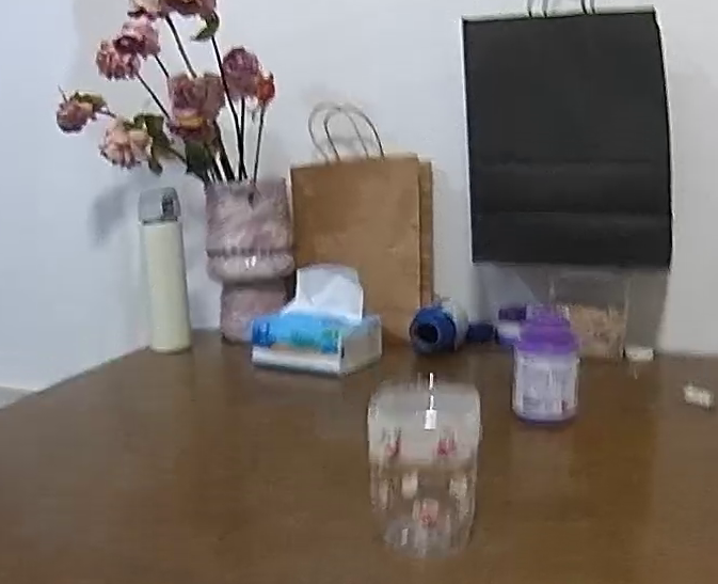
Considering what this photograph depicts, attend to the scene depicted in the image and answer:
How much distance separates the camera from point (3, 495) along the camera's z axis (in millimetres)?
457

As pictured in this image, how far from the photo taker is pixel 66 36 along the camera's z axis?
1.134 m

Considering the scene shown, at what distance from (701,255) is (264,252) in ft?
2.053

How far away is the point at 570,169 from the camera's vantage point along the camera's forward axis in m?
0.764

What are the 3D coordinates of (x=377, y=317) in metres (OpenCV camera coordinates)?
(0.023, 0.032, 0.833)

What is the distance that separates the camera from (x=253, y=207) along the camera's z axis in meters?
0.936

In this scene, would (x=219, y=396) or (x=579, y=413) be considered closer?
(x=579, y=413)

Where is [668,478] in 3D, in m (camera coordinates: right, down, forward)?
(0.245, 0.137, 0.459)

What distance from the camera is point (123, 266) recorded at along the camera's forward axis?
45.96 inches

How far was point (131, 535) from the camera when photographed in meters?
0.398

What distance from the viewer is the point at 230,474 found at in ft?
1.635

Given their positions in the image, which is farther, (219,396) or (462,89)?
(462,89)

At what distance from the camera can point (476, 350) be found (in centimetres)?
87.0

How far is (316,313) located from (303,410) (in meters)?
0.200

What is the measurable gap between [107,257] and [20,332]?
12.53 inches

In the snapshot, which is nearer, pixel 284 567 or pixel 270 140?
pixel 284 567

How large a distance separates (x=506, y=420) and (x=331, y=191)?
1.571 feet

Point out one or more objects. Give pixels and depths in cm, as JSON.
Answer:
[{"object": "tissue box", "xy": [319, 336], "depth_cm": 77.4}, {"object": "purple jar", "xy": [543, 379], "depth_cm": 57.9}, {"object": "cup", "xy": [426, 470], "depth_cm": 35.1}]
